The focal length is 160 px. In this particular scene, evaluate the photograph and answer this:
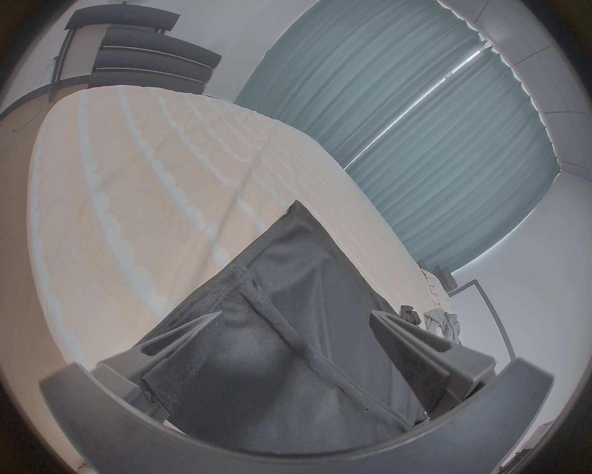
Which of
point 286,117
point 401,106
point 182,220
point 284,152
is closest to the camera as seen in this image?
point 182,220

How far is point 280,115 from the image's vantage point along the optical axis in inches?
60.30

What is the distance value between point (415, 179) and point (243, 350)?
178.3cm

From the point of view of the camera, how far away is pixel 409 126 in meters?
1.086

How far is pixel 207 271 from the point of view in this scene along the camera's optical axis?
0.132 meters

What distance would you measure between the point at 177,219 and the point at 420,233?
76.72 inches

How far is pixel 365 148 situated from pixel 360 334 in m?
1.622

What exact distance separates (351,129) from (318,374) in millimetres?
1763

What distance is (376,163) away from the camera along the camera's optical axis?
135.8 centimetres

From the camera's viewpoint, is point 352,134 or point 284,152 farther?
point 352,134

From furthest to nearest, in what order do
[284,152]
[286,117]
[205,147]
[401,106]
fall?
[286,117] > [401,106] > [284,152] > [205,147]

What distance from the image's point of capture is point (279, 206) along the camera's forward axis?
268 mm

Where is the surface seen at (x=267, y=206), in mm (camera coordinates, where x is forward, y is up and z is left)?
(245, 47, 44)

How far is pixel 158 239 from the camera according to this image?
0.113 metres

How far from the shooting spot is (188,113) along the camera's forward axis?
23.9 centimetres

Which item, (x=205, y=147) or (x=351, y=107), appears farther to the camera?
(x=351, y=107)

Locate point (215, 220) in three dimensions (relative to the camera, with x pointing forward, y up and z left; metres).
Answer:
(0.165, 0.018, 0.088)

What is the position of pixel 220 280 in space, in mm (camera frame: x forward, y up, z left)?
(132, -39, 67)

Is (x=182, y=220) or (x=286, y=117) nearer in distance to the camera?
(x=182, y=220)

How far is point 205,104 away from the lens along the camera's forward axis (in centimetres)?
29.7

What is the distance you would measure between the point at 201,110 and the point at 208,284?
0.392 m

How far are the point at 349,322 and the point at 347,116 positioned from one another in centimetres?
173.9

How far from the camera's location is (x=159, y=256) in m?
0.108
